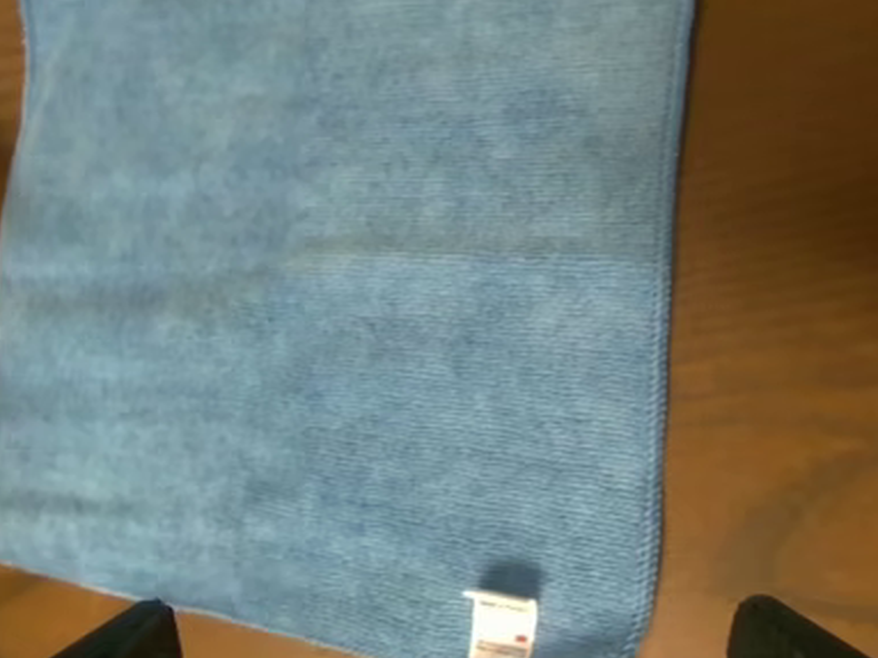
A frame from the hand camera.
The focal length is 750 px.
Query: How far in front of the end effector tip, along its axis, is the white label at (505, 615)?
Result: 11.9 cm in the pointing direction.
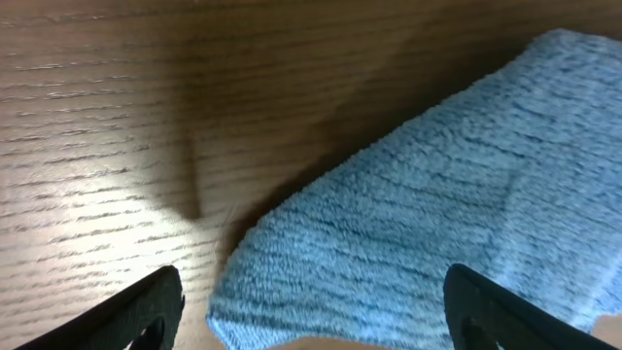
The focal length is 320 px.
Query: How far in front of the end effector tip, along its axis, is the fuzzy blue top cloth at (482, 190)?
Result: 2.7 cm in the pointing direction.
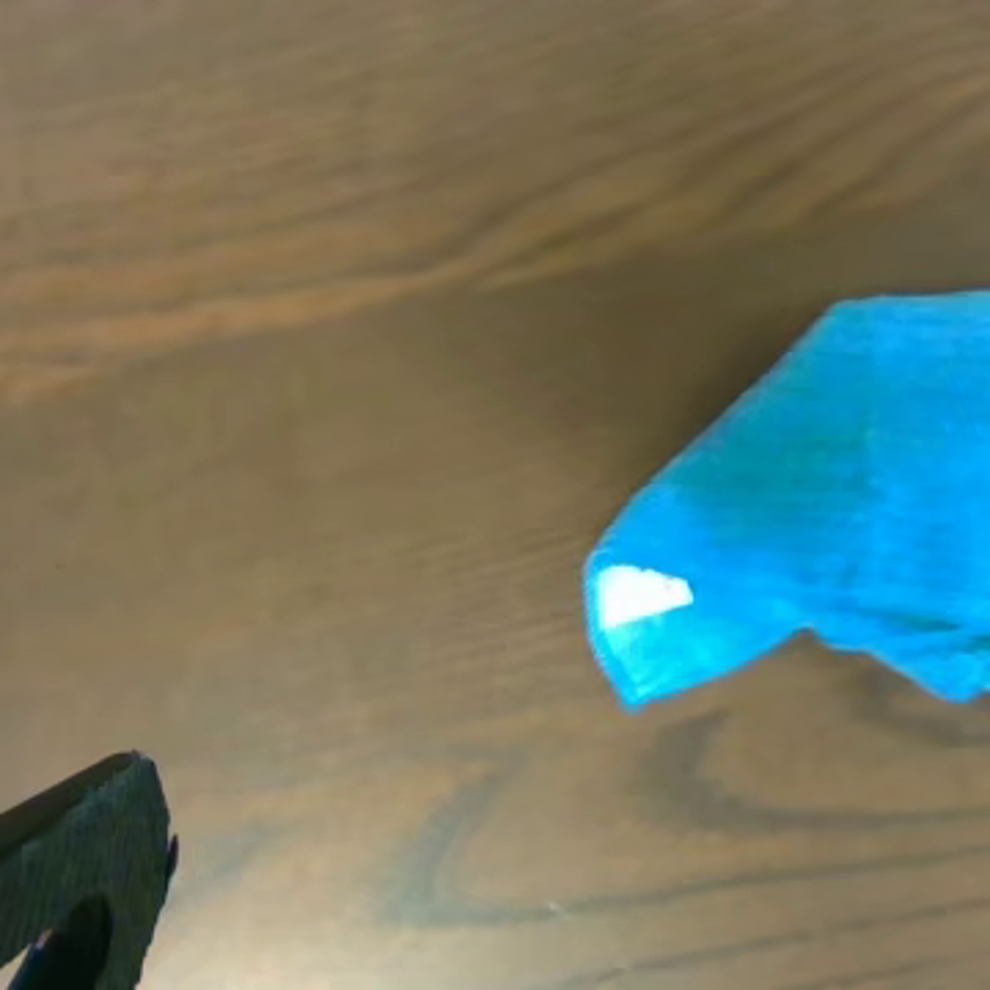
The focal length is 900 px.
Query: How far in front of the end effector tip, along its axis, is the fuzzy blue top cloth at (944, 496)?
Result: 20.6 cm in the pointing direction.
